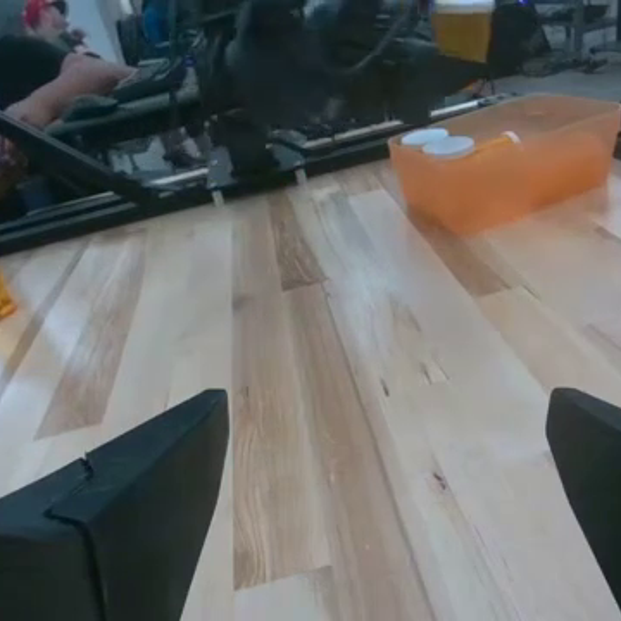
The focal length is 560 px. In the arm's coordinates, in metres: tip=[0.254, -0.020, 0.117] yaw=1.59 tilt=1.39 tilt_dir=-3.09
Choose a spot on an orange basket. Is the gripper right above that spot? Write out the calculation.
Orange basket: at (539, 156)
Where the gripper would land: below the picture
Gap right in the picture ≈ 0.151 m
Gap up in the picture ≈ 0.396 m
Picture right, in the arm's axes = (cos(yaw), sin(yaw)) = (cos(1.59), sin(1.59)) = (-0.019, 1.000)
Picture up, in the arm's axes = (-sin(yaw), cos(yaw)) = (-1.000, -0.019)
Move = gap right × picture right + gap up × picture up = 0.151 × (-0.019, 1.000) + 0.396 × (-1.000, -0.019) = (-0.399, 0.143) m
Target = tip + move = (0.254, -0.020) + (-0.399, 0.143) = (-0.145, 0.123) m
Distance to move = √((-0.399)² + 0.143²) = 0.424 m
Lined up (within 0.02 m)? 0.424 ≥ 0.02, so no
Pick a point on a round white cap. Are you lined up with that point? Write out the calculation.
Round white cap: at (451, 147)
Where the gripper would land: below the picture
Gap right in the picture ≈ 0.079 m
Gap up in the picture ≈ 0.413 m
Picture right, in the arm's axes = (cos(yaw), sin(yaw)) = (cos(1.59), sin(1.59)) = (-0.019, 1.000)
Picture up, in the arm's axes = (-sin(yaw), cos(yaw)) = (-1.000, -0.019)
Move = gap right × picture right + gap up × picture up = 0.079 × (-0.019, 1.000) + 0.413 × (-1.000, -0.019) = (-0.415, 0.071) m
Target = tip + move = (0.254, -0.020) + (-0.415, 0.071) = (-0.161, 0.051) m
Distance to move = √((-0.415)² + 0.071²) = 0.421 m
Lined up (within 0.02 m)? 0.421 ≥ 0.02, so no
